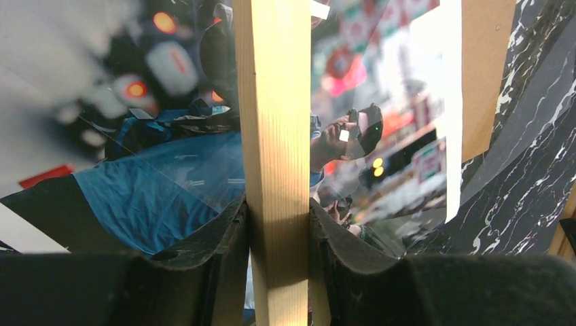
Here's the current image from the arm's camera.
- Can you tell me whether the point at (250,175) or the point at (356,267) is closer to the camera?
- The point at (356,267).
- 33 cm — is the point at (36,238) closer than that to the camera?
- Yes.
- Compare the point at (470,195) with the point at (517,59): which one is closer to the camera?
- The point at (517,59).
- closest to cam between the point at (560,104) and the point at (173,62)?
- The point at (173,62).
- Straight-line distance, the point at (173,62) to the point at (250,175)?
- 7.1 cm.
